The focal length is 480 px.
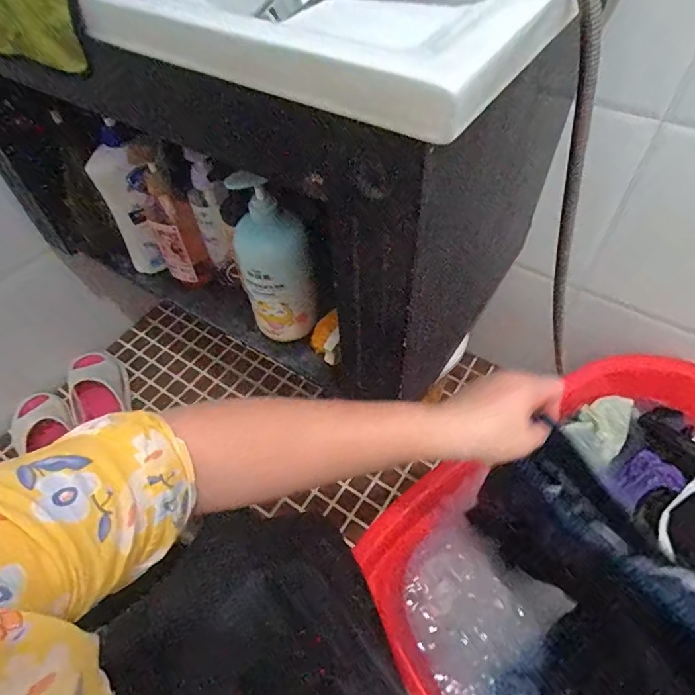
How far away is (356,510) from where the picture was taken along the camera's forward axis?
92.7 cm

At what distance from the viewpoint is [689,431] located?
0.79m

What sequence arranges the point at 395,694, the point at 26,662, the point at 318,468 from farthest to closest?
1. the point at 395,694
2. the point at 318,468
3. the point at 26,662

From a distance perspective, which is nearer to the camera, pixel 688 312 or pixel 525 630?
pixel 525 630

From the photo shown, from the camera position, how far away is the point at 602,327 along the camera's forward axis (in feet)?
2.80

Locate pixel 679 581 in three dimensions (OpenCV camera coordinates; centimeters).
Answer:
(23.9, 16.8, 34.4)

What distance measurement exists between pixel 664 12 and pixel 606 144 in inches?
5.83

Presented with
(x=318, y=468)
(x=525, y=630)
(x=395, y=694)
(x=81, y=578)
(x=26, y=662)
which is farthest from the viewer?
(x=525, y=630)

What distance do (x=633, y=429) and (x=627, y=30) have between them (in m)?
0.58

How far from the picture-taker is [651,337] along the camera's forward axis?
2.769 feet

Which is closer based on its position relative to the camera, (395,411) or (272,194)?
(395,411)

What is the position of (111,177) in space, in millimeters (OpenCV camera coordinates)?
(-331, -239, 672)

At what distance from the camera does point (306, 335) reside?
702 millimetres

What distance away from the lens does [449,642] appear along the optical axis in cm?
62.8

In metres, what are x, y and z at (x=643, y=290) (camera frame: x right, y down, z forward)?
(0.491, -0.094, 0.793)

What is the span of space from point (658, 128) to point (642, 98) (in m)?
0.05

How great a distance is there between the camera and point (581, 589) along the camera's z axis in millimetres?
626

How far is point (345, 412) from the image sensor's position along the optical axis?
0.37 m

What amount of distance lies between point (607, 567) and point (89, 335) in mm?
1230

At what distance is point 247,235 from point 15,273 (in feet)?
2.13

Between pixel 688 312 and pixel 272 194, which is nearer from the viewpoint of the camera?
pixel 272 194

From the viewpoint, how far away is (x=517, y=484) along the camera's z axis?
2.332 ft

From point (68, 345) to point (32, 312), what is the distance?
0.16 m
